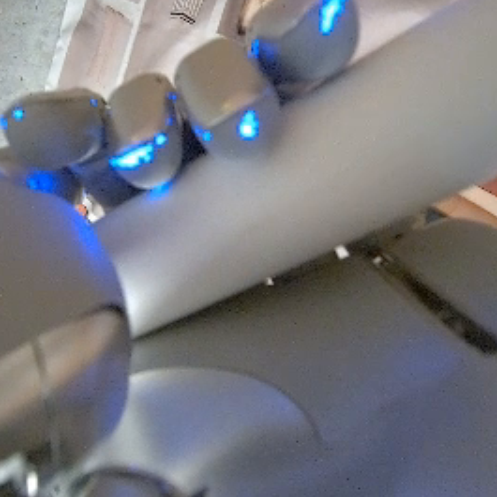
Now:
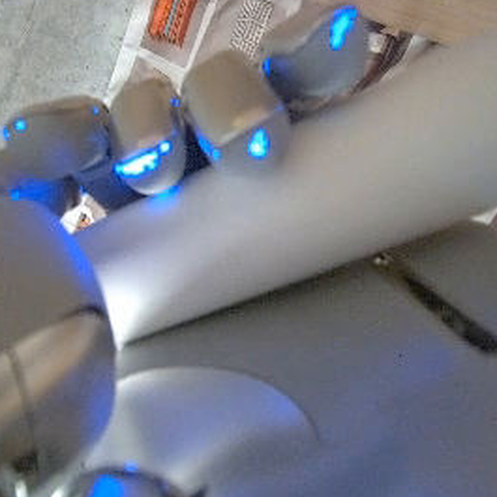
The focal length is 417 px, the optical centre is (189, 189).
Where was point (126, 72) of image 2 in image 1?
[78, 11]
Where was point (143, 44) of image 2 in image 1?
out of view
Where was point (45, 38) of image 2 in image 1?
out of view
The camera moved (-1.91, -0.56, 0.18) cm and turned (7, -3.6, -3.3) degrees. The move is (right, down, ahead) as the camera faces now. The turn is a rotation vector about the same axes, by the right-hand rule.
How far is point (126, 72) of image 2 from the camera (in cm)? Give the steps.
In image 1: (78, 11)
Lens distortion: small, but non-square pixels can throw off triangulation
Depth ~ 89.5 cm
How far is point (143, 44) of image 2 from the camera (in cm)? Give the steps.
In image 1: out of view, so can't triangulate
Depth ~ 86.8 cm
